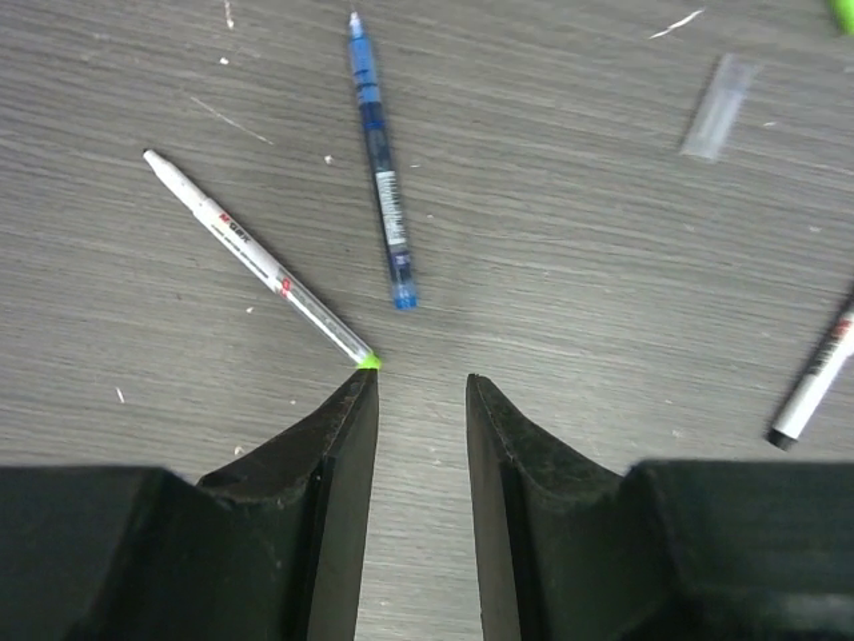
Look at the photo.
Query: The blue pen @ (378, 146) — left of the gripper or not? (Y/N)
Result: Y.
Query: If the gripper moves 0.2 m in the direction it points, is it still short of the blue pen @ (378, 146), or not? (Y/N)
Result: N.
